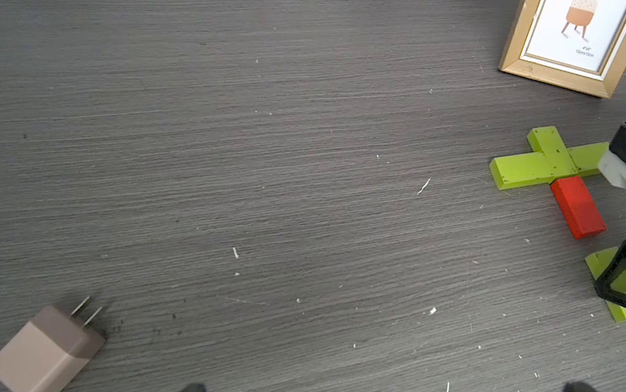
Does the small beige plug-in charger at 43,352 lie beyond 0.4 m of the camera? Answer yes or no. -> No
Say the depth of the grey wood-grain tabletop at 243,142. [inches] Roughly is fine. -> 15 in
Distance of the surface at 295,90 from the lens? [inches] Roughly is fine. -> 16 in
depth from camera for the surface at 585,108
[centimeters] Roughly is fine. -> 40 cm
